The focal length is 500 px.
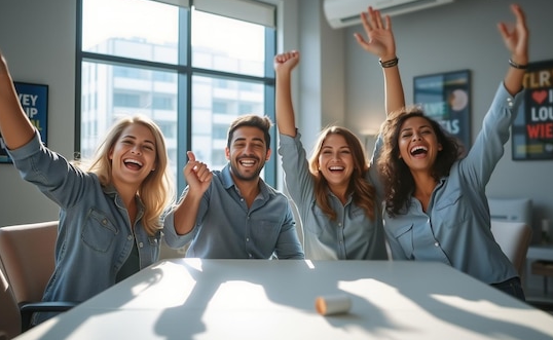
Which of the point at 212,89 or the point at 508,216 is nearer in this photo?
the point at 508,216

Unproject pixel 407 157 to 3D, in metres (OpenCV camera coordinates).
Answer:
(0.53, -0.05, 2.01)

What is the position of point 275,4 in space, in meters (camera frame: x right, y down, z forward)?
(-0.01, -1.92, 5.77)

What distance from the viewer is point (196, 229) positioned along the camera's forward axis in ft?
6.83

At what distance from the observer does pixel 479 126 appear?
192 inches

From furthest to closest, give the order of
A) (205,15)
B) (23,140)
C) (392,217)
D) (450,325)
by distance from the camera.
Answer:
1. (205,15)
2. (392,217)
3. (23,140)
4. (450,325)

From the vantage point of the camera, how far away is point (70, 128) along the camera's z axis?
4.17 meters

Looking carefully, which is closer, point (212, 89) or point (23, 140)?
point (23, 140)

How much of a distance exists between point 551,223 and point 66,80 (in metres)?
4.36

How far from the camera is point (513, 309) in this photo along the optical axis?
1049 millimetres

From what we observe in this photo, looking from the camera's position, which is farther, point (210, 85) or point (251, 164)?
point (210, 85)

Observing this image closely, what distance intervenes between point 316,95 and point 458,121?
1610mm

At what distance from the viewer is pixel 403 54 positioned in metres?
5.46

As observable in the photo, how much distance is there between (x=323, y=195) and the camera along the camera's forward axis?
6.85 feet

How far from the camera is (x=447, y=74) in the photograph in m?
5.08

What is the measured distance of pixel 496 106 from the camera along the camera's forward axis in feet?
5.97

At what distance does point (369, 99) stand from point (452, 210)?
409cm

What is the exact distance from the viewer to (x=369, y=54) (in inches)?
227

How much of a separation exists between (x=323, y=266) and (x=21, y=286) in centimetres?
111

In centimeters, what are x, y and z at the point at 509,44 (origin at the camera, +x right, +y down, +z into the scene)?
(88, -47, 186)

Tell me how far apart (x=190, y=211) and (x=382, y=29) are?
3.97 ft

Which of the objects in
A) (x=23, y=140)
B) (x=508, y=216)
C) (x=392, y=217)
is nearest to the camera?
(x=23, y=140)

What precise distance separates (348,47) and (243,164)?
165 inches
